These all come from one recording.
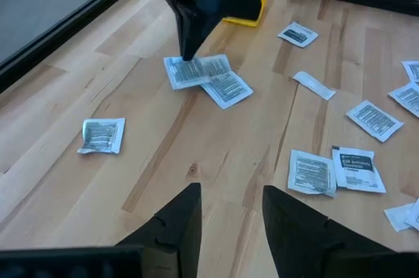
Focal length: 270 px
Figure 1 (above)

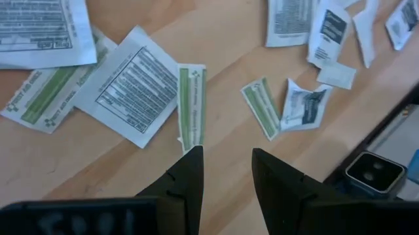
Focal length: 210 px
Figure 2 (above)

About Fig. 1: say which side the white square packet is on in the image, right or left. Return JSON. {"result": "right"}
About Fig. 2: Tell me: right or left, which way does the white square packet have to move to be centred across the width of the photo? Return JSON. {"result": "right"}
